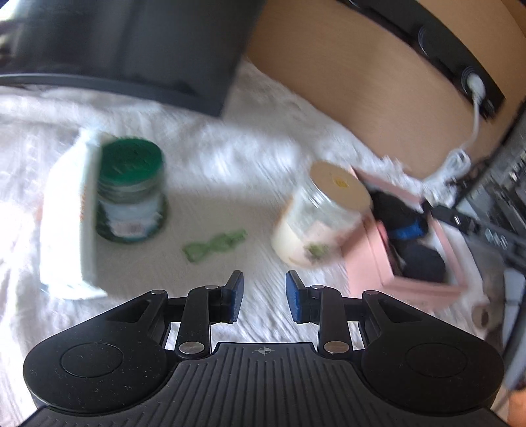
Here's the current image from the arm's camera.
- the beige-lidded jar located at (329, 203) width estimate: 0.073 meters
- the pink box located at (368, 266) depth (from camera): 0.260 meters
- closer one (the curved dark monitor located at (176, 52), the green-lidded jar located at (132, 200)): The green-lidded jar
